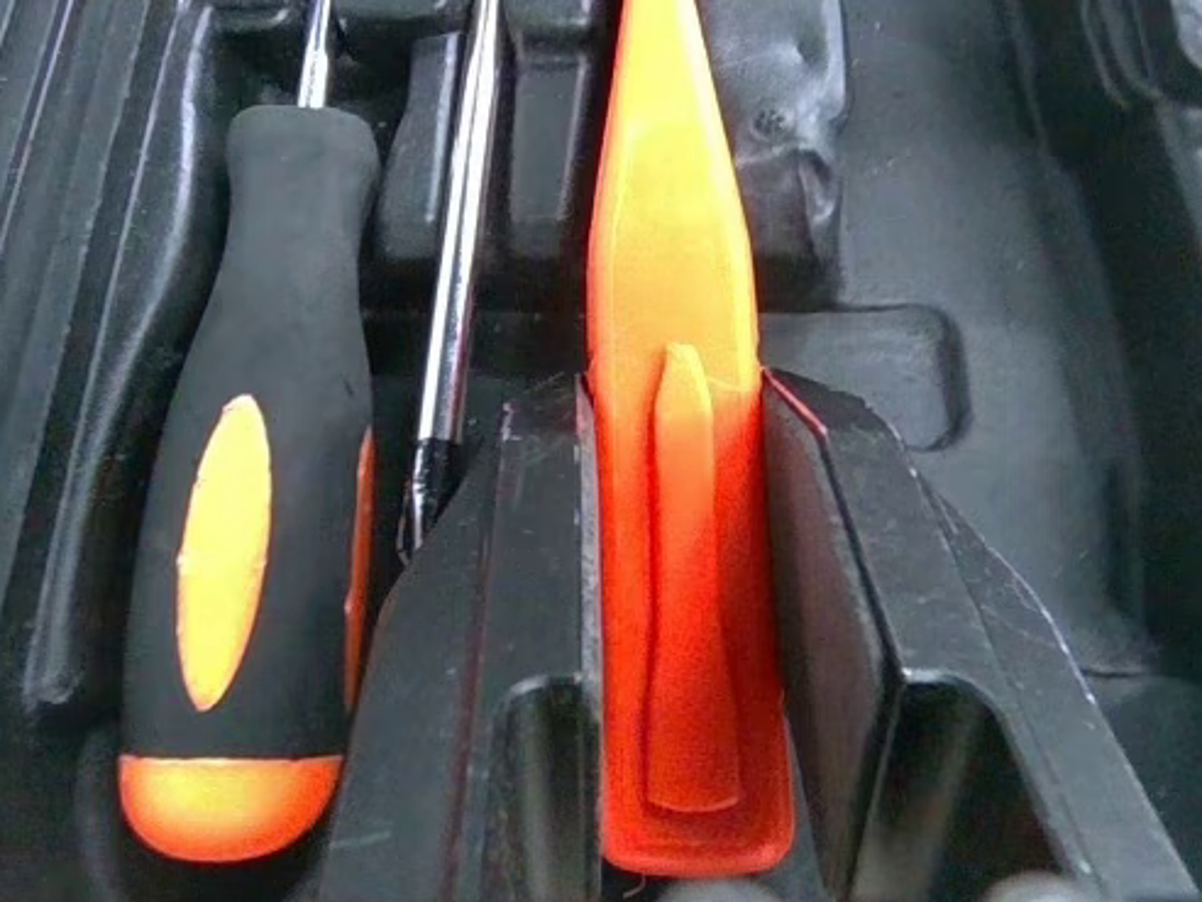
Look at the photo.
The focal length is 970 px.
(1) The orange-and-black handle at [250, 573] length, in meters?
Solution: Probably 0.077 meters.
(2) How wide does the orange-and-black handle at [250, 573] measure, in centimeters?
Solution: Probably around 2.1 centimeters.
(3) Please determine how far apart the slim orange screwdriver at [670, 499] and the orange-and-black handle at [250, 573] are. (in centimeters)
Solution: Straight line: 4.0 centimeters.
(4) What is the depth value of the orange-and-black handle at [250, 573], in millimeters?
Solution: Maybe 90 millimeters.
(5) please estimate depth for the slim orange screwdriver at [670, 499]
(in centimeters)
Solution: Estimated at 8.6 centimeters.
